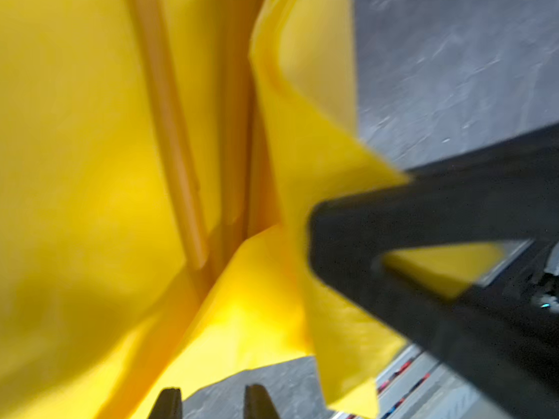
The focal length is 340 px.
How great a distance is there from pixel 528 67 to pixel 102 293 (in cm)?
27.8

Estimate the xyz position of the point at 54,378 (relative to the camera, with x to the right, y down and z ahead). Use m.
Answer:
(-0.072, 0.051, 0.095)

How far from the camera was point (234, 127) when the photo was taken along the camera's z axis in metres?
0.116

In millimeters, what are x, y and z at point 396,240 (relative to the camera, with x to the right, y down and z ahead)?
(21, 6, 70)

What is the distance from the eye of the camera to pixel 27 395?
91mm

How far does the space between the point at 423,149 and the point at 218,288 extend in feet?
0.447

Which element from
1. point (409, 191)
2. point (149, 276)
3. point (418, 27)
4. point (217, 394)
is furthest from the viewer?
point (418, 27)

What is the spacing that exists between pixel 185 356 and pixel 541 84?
283 millimetres

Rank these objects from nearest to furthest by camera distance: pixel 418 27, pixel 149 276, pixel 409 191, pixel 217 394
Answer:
pixel 409 191 < pixel 149 276 < pixel 217 394 < pixel 418 27

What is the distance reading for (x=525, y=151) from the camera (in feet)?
0.221

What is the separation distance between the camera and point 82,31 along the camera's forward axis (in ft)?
0.265

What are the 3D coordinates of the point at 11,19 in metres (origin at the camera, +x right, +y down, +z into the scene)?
(-0.064, -0.043, 0.070)

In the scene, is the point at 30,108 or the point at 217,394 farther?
the point at 217,394

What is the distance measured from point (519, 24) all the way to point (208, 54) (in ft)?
0.678

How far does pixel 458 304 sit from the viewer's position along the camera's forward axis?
3.00 inches

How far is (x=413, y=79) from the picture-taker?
179 millimetres

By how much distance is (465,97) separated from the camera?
213mm

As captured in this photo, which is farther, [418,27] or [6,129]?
[418,27]

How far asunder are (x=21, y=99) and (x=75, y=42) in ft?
0.065

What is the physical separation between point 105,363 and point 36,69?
8.9 centimetres

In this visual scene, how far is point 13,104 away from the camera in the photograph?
0.074m

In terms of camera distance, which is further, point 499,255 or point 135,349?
point 135,349

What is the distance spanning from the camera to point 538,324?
84 mm
